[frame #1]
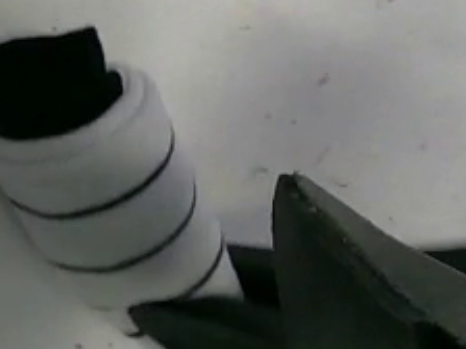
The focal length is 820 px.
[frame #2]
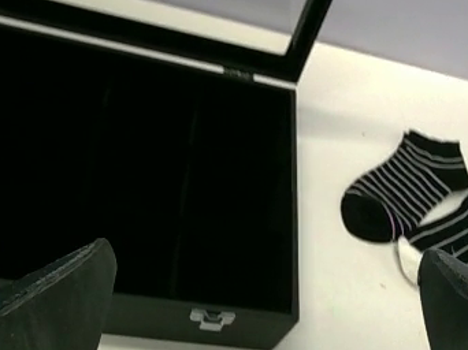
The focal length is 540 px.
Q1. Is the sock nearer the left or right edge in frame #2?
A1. right

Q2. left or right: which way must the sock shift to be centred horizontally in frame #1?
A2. right

